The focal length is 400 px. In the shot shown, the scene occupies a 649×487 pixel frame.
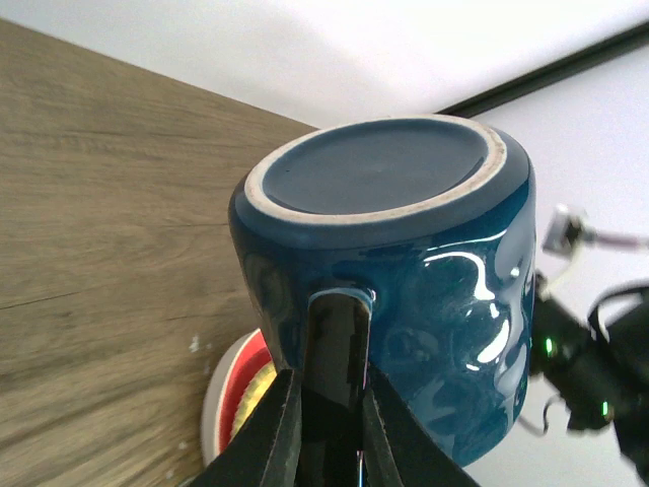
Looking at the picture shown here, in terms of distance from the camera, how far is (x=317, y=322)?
0.081m

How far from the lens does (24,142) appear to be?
29.8cm

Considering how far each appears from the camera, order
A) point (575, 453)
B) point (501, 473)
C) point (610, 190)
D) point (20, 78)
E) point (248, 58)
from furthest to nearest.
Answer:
point (501, 473) > point (575, 453) > point (610, 190) > point (248, 58) > point (20, 78)

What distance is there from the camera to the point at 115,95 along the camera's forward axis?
1.227 ft

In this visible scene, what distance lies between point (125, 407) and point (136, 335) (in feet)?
0.185

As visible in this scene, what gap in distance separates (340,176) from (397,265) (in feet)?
0.134

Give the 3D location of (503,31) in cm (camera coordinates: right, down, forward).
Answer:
(23.4, -28.7, 52.6)

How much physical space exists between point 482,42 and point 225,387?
0.539 m

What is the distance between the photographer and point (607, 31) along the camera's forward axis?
609 millimetres

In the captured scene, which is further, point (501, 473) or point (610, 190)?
point (501, 473)

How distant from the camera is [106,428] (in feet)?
0.964

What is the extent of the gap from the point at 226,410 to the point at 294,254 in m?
0.293

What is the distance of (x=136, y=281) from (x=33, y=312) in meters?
0.081

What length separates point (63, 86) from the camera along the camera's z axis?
33.4 cm

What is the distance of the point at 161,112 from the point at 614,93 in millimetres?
685

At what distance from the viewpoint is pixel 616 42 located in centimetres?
62.1

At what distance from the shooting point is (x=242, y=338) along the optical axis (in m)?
0.388

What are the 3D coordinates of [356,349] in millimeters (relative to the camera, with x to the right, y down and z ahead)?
(5, 20, 78)

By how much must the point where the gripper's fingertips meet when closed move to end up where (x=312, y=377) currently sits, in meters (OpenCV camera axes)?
(-0.004, -0.010, -0.019)

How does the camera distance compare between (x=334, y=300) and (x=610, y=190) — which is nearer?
(x=334, y=300)

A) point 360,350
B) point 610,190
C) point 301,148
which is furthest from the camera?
point 610,190

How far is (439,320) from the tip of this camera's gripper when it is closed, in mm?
32

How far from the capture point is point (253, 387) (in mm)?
363

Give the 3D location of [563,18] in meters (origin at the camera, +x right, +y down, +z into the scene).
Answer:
(0.319, -0.310, 0.534)

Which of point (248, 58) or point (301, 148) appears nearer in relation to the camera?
point (301, 148)

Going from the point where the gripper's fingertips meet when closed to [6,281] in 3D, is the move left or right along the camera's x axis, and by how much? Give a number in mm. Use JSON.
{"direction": "left", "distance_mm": 219}

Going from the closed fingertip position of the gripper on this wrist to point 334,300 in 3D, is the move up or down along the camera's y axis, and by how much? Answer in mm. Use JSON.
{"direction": "up", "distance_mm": 24}
